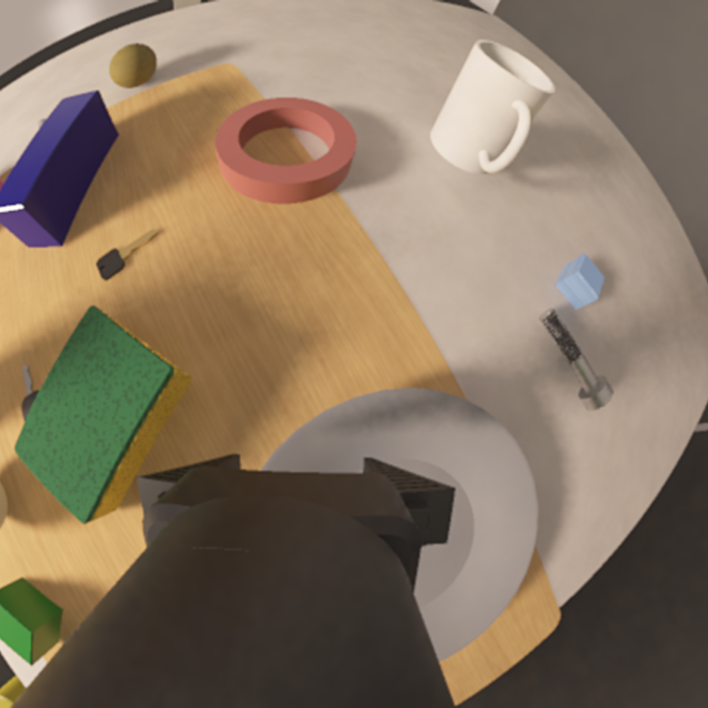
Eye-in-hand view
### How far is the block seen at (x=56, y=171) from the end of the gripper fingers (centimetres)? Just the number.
27.3

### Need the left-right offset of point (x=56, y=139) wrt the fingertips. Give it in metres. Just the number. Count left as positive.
0.196

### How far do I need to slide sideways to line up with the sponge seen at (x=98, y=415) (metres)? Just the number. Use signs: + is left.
0.110

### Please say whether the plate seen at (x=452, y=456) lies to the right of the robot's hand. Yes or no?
yes

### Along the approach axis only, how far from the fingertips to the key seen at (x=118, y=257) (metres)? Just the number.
0.059

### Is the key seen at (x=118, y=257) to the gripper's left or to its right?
left

